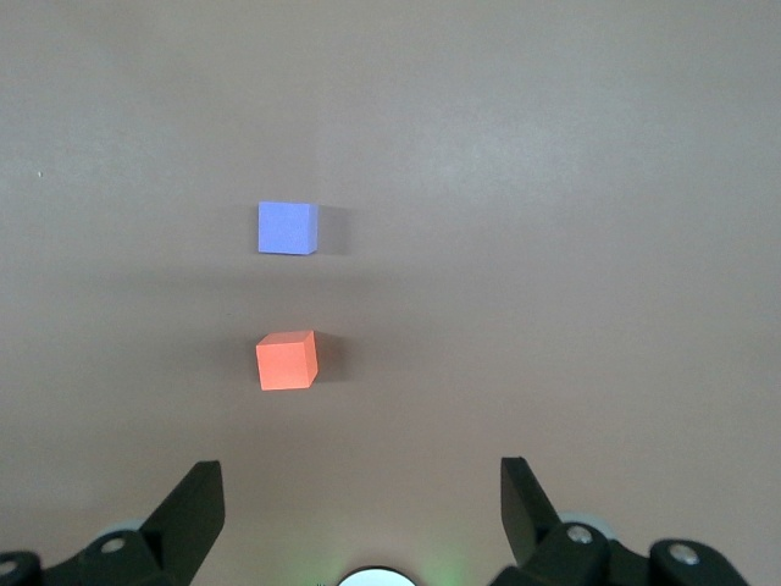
Which direction and how far sideways to align the fingertips with the orange block at x=287, y=359?
=> 118 millimetres to the left
Relative to the gripper, is the purple block at x=287, y=227 on the left?
=> Yes
How far forward along the tool axis does the purple block at x=287, y=227 sit relative to the gripper's fingertips?
=> 406 millimetres
Would you say the end effector should go up or down, in its camera view, to point directly at the purple block at x=287, y=227?
=> Up
Looking at this photo, what's the depth of the orange block at x=287, y=359?
=> 592 millimetres
